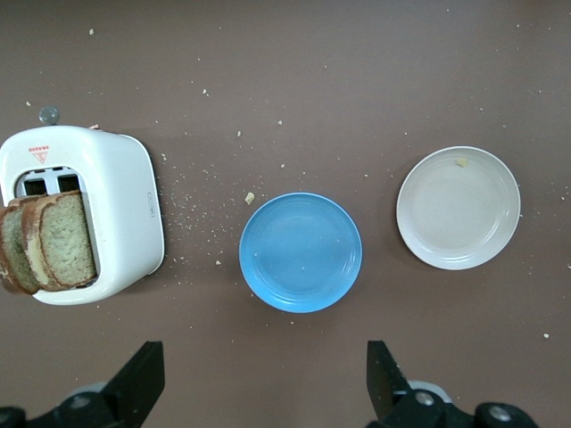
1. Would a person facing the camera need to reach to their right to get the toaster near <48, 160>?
yes
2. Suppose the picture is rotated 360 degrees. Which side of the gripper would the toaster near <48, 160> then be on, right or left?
left
